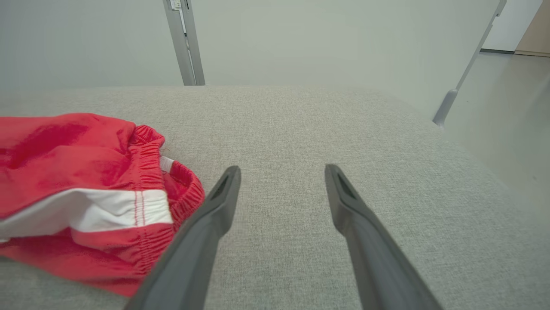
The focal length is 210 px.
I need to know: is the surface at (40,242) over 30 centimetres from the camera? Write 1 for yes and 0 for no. 0
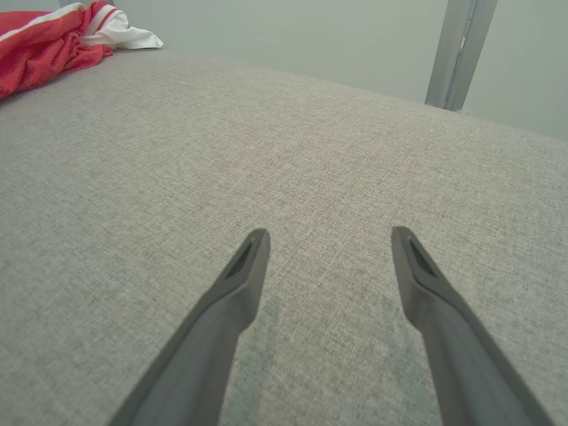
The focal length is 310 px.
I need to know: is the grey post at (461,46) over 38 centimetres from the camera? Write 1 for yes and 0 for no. 1
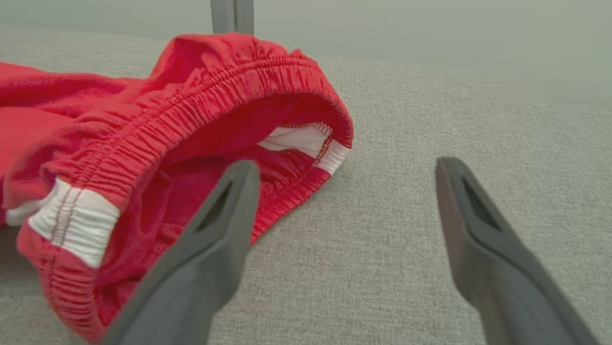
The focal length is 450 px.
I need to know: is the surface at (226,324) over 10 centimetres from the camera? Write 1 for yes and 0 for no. 1
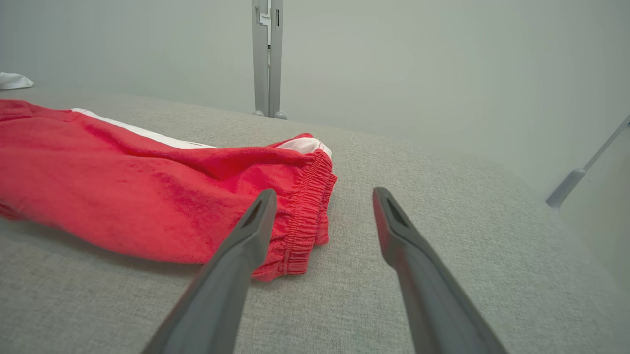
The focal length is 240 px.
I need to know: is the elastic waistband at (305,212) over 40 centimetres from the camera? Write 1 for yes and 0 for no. 0
